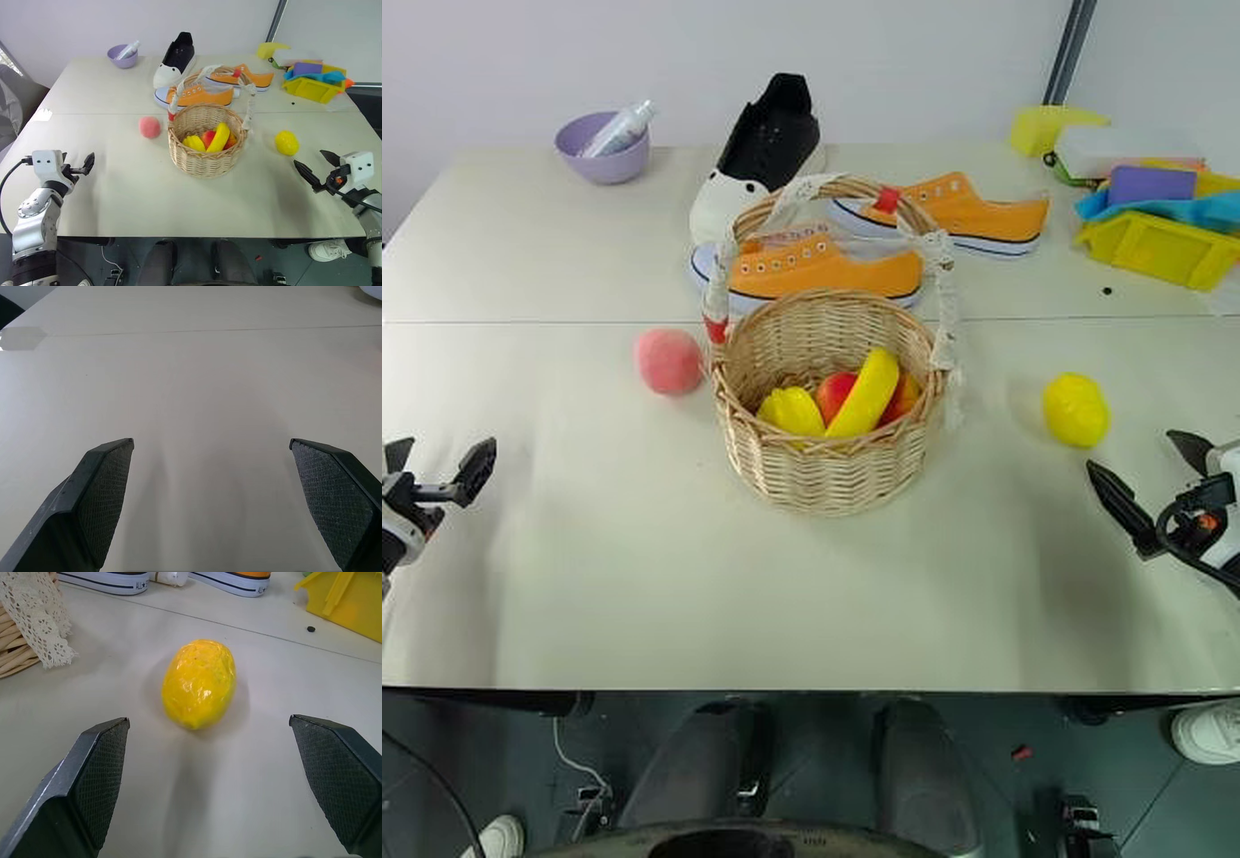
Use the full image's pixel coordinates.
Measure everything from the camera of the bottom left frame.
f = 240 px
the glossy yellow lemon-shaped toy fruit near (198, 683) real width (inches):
1.9
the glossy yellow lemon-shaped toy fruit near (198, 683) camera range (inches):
5.6
